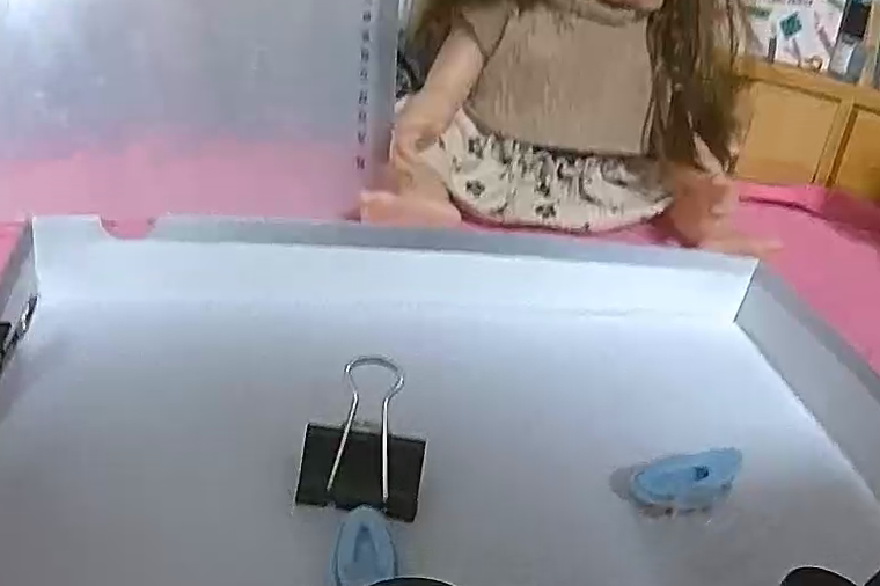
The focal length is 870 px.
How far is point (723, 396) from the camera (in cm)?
31.6
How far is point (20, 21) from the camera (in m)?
0.324
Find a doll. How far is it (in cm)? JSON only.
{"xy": [574, 38], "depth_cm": 38.9}
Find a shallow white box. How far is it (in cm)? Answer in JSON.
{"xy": [192, 420], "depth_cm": 25.0}
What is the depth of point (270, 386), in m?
0.270
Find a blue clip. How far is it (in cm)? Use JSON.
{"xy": [363, 548], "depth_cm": 21.1}
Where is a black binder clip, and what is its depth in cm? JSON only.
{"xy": [363, 455], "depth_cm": 23.3}
